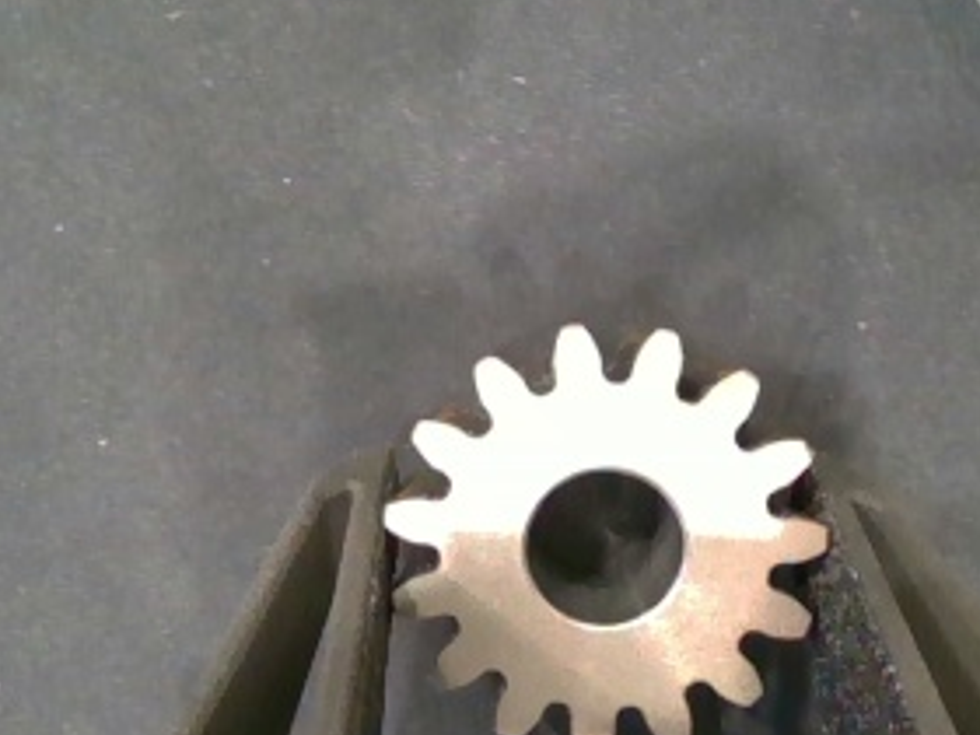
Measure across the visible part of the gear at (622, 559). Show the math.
Physical size ≈ 3.7 cm
Opposite edges: (493, 357), (700, 681)
Size in pixels = sqrt((700 - 493)^2 + (681 - 357)^2) = 384 px
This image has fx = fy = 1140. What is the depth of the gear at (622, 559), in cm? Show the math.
Distance from the camera = focal length * physical size / size in pixels = 1140 * 3.7 / 384 = 11.0 cm
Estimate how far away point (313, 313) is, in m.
0.129
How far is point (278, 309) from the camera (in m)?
0.129
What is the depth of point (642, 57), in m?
0.124
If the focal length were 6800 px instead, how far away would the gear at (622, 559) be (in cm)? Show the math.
Distance from the camera = focal length * physical size / size in pixels = 6800 * 3.7 / 384 = 65.5 cm
